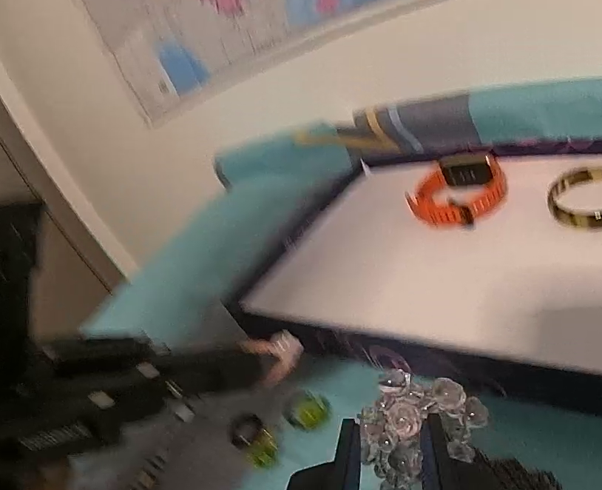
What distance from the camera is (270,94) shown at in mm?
570

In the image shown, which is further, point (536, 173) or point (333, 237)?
point (333, 237)

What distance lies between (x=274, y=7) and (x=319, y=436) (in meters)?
0.449

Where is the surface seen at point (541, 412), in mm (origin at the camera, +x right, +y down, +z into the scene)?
(98, 67, 157)

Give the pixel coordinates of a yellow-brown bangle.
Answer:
[594,197]

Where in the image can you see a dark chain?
(529, 486)

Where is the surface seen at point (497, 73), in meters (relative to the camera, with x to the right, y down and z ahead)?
(0.166, -0.160, 0.360)

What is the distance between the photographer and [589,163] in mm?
257

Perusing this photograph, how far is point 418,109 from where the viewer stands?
0.426m

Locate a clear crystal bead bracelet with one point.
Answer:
[411,420]

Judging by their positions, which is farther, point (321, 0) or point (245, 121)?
point (245, 121)

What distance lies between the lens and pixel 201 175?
81.4 cm

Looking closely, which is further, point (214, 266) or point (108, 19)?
point (108, 19)

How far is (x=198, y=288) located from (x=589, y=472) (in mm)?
379

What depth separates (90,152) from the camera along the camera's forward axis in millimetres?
1117

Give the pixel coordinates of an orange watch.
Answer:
[459, 197]

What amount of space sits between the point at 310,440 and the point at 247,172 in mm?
492

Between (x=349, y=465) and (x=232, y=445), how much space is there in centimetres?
17.3

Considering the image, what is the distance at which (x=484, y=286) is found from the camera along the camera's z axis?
23.7cm

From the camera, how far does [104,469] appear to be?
0.285 metres

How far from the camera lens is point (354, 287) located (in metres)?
0.296
